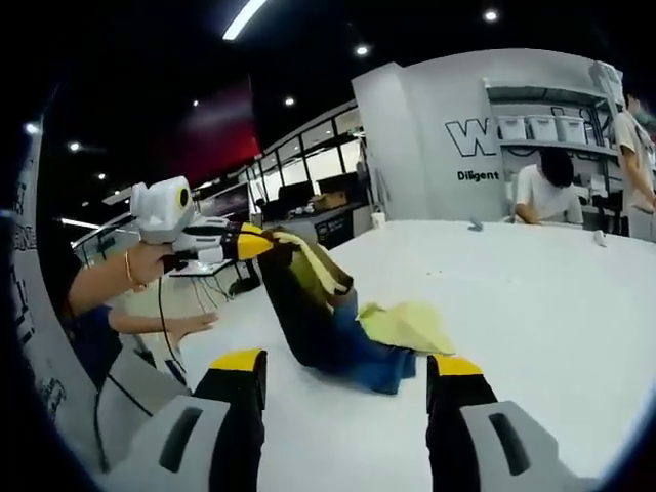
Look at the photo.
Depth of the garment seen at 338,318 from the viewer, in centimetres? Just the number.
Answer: 29.1
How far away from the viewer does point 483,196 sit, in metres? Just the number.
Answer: 2.103
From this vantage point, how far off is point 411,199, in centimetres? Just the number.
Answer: 254.6
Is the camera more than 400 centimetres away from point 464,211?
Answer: nope
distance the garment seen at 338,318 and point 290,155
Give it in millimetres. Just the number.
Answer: 5136
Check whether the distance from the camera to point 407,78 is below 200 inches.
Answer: yep
